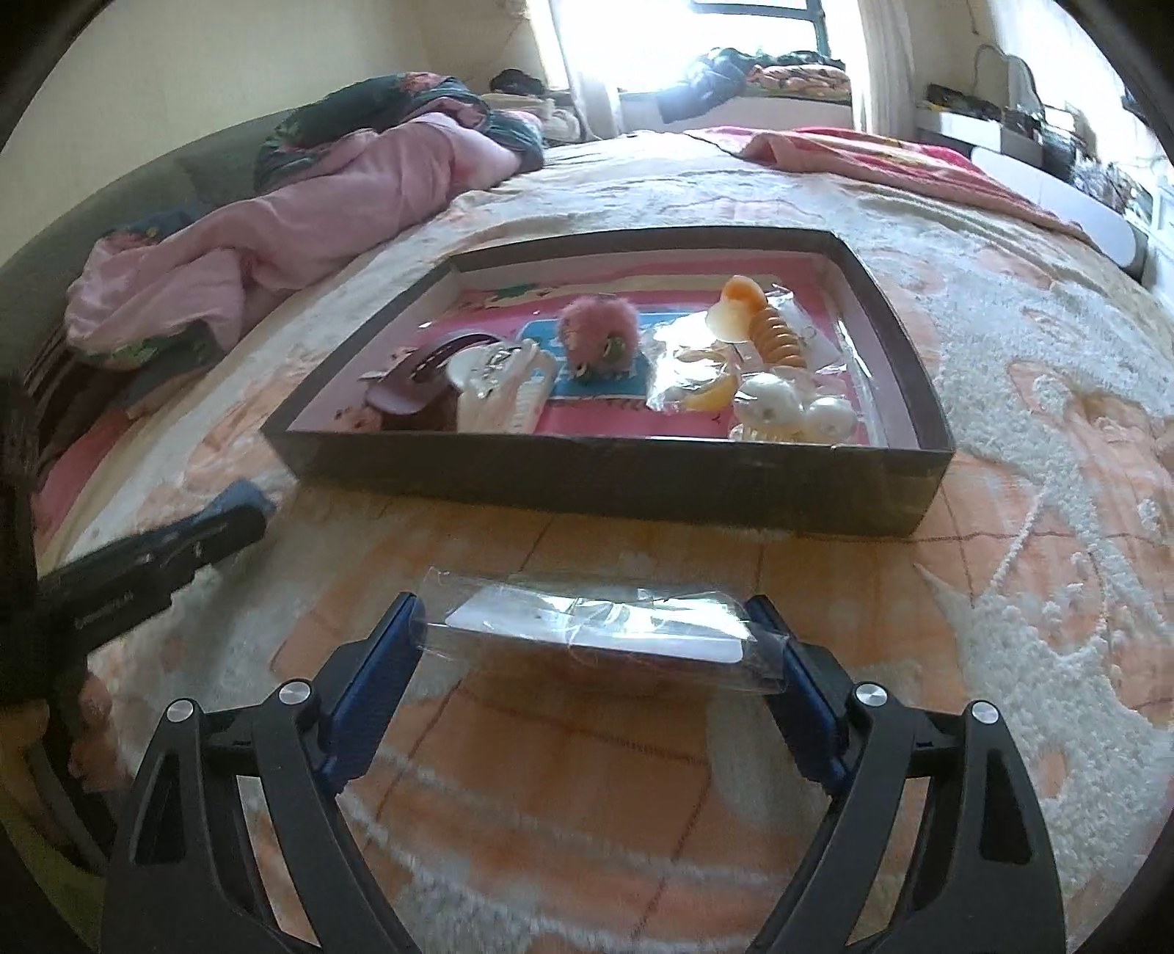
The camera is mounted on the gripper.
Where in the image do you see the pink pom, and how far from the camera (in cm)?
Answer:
<599, 340>, 19.5 centimetres
